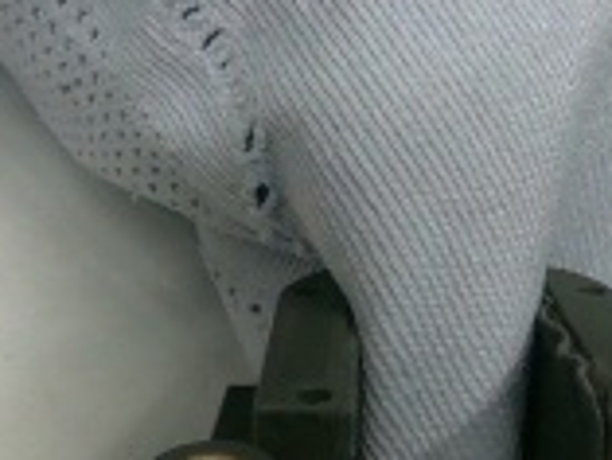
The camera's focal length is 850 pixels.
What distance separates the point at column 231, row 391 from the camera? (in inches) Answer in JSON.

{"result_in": 3.7}

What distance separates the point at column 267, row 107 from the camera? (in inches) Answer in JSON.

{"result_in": 3.9}

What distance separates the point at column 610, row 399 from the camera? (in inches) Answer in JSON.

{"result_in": 3.0}

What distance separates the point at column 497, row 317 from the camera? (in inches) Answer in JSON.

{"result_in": 3.6}

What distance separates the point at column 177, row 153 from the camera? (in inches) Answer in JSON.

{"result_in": 4.2}

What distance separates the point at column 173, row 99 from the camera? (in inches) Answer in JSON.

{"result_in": 4.1}

